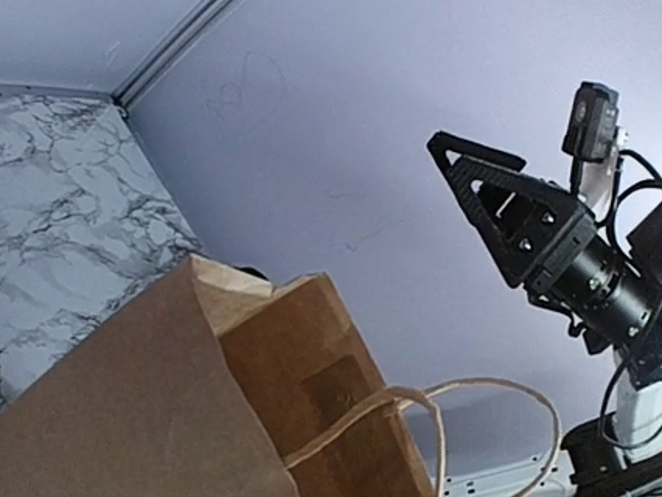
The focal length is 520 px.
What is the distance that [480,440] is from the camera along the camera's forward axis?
77.5 cm

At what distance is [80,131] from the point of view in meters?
0.70

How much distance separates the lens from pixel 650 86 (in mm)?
622

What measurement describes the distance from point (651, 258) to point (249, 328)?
0.29 metres

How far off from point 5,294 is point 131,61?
50.7 centimetres

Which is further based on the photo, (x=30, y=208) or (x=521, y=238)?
(x=30, y=208)

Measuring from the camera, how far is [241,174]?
83.1 cm

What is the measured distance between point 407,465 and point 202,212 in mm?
669

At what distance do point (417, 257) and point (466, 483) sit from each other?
1.090 ft

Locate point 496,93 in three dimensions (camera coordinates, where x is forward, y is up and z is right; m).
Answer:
(0.694, 0.217, 0.233)

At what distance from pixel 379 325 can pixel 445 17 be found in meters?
0.47

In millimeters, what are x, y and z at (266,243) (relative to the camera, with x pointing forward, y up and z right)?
(834, 9, -103)

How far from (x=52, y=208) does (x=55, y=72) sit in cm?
26.0

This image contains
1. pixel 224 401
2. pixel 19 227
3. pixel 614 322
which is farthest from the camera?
pixel 19 227

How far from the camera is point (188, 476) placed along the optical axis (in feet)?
0.63

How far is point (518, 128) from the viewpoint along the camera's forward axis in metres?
0.69

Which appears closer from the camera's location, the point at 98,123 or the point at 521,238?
the point at 521,238

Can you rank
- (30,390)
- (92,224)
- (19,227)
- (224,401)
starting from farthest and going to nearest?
(92,224)
(19,227)
(30,390)
(224,401)

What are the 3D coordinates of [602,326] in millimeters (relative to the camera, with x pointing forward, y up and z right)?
(354, -55, 203)

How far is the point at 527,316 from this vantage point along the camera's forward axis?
0.72 m

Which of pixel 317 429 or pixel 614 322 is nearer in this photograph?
pixel 317 429

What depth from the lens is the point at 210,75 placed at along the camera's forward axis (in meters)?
0.82

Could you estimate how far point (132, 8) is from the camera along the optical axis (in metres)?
0.69
